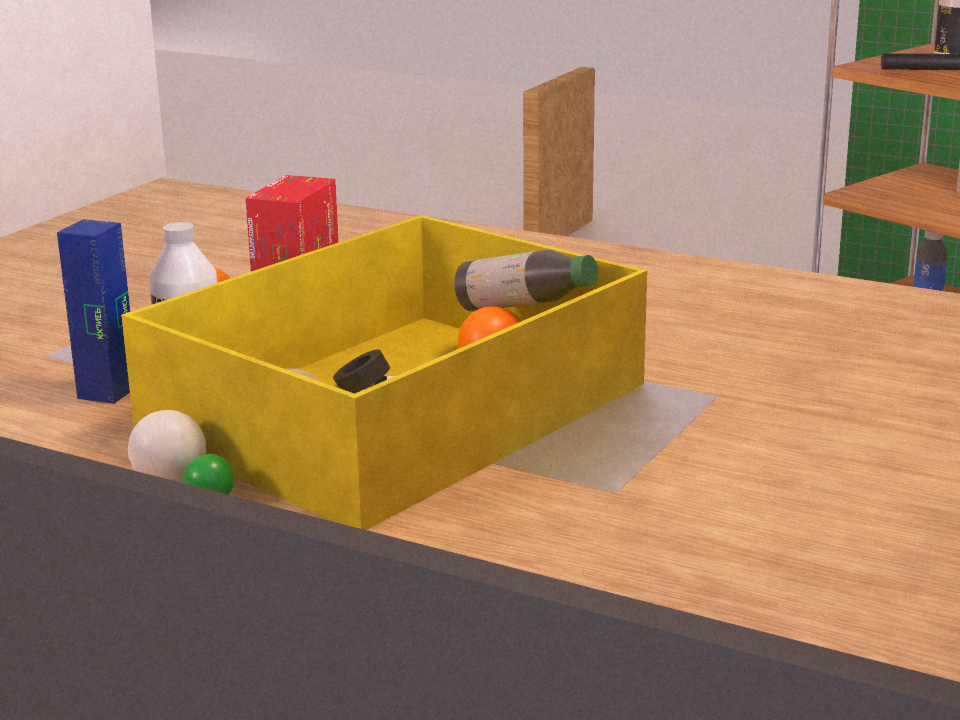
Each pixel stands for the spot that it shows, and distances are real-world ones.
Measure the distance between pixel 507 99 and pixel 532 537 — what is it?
5.036 meters

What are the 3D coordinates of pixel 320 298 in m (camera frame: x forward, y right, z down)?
(1.561, -0.164, -0.063)

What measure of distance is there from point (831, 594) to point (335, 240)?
71.8 cm

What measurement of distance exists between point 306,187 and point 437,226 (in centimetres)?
14.9

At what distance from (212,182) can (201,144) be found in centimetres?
53.3

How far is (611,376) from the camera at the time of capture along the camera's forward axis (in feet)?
4.830

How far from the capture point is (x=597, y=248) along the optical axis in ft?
6.331

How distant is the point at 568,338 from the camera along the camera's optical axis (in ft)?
4.597

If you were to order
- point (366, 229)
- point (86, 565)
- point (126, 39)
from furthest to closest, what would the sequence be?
point (126, 39), point (366, 229), point (86, 565)

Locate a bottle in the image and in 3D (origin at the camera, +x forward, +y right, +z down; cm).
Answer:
(522, 279), at (148.8, 4.2, -7.9)

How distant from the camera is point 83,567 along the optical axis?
88.4 centimetres

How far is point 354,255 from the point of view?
5.199 feet

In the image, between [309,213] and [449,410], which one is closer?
[449,410]

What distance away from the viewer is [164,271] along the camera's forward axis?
4.868ft

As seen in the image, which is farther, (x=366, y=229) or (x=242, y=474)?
(x=366, y=229)

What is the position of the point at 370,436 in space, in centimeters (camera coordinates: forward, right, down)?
(122.2, -8.8, 6.2)

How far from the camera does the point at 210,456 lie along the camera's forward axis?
1281 millimetres

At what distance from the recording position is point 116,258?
1.465 meters
